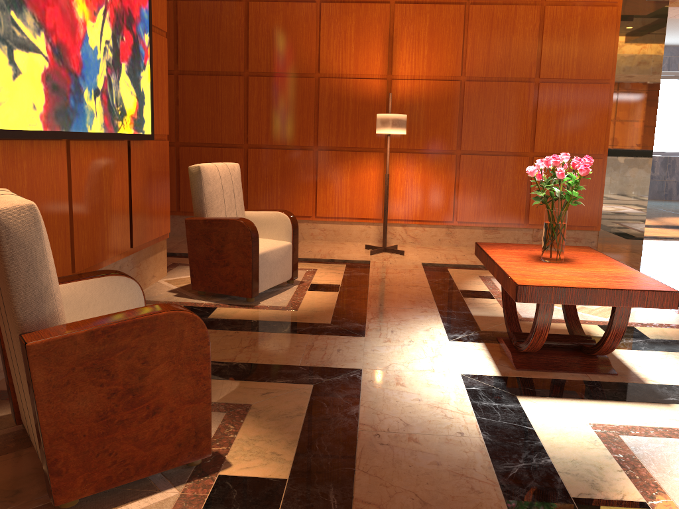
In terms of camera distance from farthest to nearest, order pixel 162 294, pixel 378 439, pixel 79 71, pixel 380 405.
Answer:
pixel 162 294, pixel 79 71, pixel 380 405, pixel 378 439

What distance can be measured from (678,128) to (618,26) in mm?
8865

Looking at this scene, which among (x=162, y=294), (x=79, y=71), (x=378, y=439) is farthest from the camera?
(x=162, y=294)

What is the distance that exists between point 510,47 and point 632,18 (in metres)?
1.31

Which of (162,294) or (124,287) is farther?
(162,294)

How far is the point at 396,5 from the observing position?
250 inches

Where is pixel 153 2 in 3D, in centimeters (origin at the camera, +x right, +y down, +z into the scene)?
(-138, -169, 434)

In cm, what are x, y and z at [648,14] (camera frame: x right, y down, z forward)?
(328, -230, 624)

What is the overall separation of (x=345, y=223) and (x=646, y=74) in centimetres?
365

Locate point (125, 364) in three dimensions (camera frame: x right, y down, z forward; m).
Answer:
(-0.67, 0.42, 1.84)

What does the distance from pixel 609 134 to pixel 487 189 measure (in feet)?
4.71

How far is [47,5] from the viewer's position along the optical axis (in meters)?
2.86

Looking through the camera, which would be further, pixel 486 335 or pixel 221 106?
pixel 221 106

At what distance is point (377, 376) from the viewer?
294 cm

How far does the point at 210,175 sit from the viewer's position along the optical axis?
4357 millimetres

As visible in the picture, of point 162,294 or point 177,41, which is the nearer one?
point 162,294

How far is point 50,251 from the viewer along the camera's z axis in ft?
5.89

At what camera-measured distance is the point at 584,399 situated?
2.74m

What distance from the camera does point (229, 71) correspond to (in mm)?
6603

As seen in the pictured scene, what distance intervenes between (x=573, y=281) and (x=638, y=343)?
3.71 ft

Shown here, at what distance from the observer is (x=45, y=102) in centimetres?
288

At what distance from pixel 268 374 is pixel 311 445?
728 millimetres

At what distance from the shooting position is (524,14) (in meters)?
6.28
